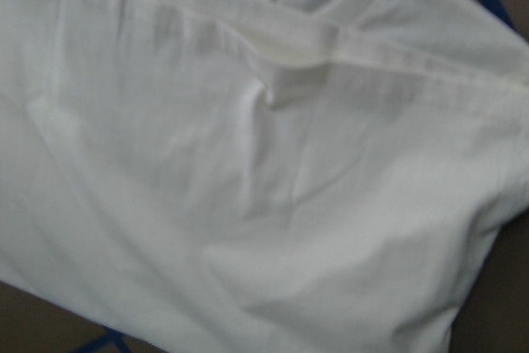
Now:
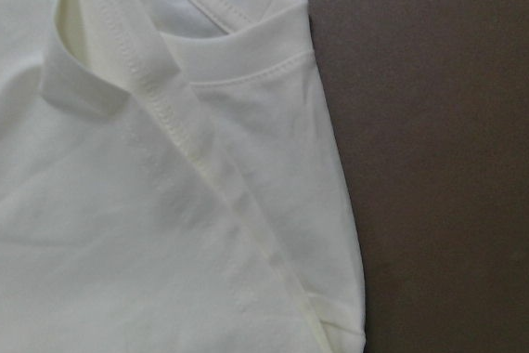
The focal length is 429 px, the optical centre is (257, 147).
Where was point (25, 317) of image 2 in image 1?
[42, 186]
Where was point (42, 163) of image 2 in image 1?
[36, 103]
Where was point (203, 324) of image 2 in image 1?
[135, 186]
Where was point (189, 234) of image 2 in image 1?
[123, 141]
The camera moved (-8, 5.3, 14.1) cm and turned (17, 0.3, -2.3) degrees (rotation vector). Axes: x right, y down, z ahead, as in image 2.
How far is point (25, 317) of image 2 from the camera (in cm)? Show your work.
Match in image 1: (42, 186)
Lens distortion: small
Without the rotation = (42, 186) rotated by (-17, -0.3, 2.3) degrees = (19, 313)
Disparity in x = 19 − 25 = -6 px, too small to triangulate
Depth ≈ 19.6 cm
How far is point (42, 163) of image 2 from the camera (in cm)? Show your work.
Match in image 1: (36, 103)
Lens distortion: small
Without the rotation = (36, 103) rotated by (-17, -0.3, 2.3) degrees = (30, 222)
Disparity in y = 222 − 163 = 59 px
Pixels from centre = 222 − 147 = 75 px
Depth = (focal length × move down − pixels from centre × move ahead) ÷ disparity = (429 × 5.3 − 75 × 14.1) ÷ 59 = (2273.7 − 1057.5) ÷ 59 = 1216.2 ÷ 59 = 20.6 cm
